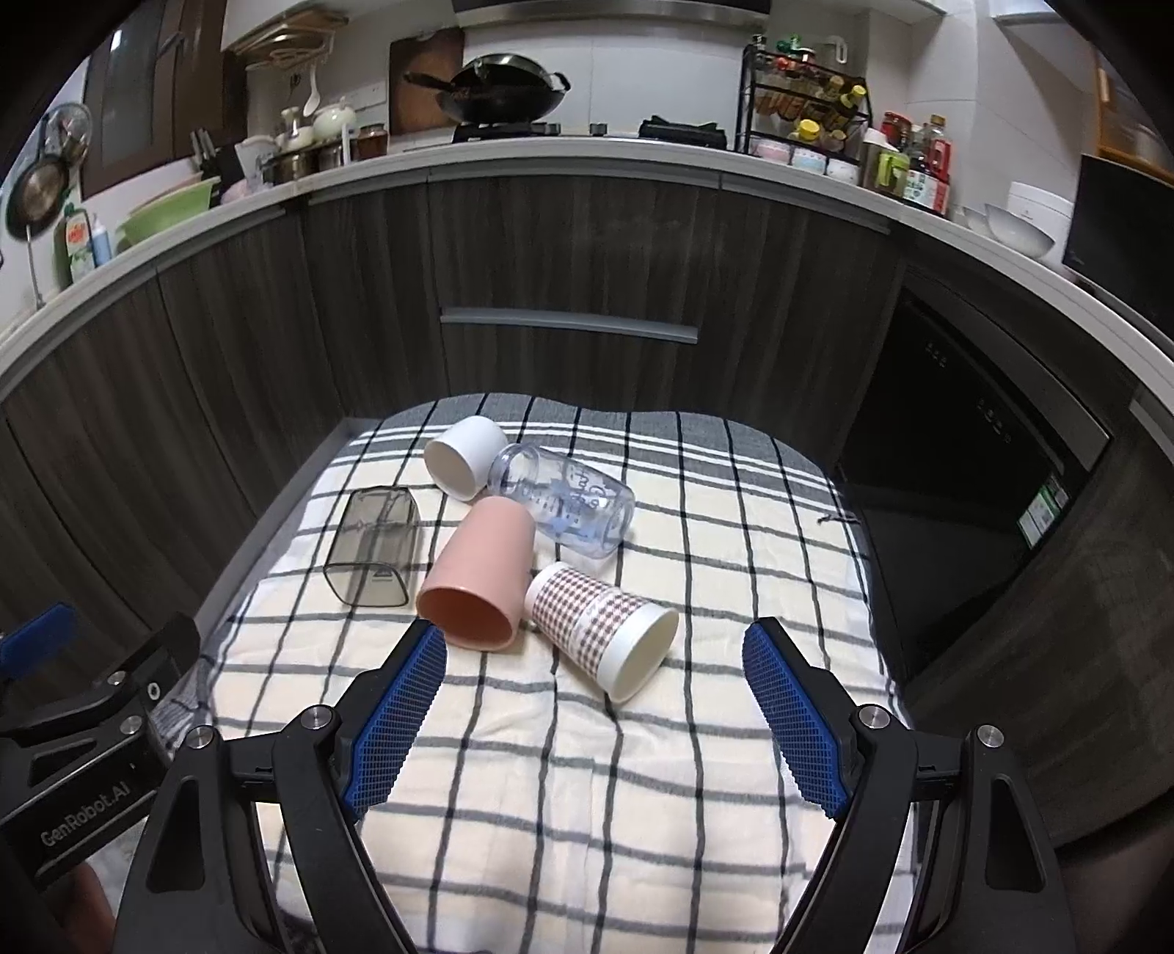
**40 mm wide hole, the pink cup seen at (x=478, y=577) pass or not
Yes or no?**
no

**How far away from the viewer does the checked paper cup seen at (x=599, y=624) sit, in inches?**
11.0 in

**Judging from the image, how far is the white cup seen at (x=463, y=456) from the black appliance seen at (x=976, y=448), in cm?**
67.7 cm

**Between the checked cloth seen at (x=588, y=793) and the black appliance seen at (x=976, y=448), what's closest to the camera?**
the checked cloth

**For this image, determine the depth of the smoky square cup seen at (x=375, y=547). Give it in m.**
0.335 m

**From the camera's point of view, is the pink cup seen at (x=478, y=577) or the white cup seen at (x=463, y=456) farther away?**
the white cup

